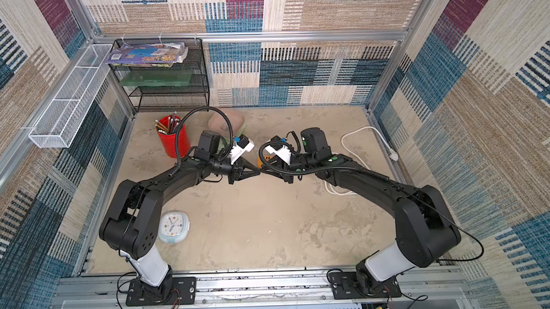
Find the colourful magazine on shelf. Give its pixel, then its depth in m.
(165, 54), 0.830 m
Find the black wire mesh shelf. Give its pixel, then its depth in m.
(183, 85), 0.951 m
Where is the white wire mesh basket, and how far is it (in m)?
(53, 129), 0.706 m
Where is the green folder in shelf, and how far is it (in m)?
(135, 78), 1.008 m
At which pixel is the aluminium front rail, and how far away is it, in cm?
(78, 299), 74.0 cm
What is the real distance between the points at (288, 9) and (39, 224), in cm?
103.2
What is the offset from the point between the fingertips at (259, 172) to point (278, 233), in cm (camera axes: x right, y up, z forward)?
6.6, -21.6, 4.4
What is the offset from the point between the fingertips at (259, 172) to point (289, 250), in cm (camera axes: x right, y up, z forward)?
9.6, -25.8, 0.5
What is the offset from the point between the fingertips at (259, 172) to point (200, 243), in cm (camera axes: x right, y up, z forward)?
-19.8, -24.2, 2.1
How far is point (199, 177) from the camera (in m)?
0.680
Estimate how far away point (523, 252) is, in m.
0.605
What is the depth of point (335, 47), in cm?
102.6
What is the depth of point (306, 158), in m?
0.753
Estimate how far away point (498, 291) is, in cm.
66.5
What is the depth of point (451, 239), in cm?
46.4
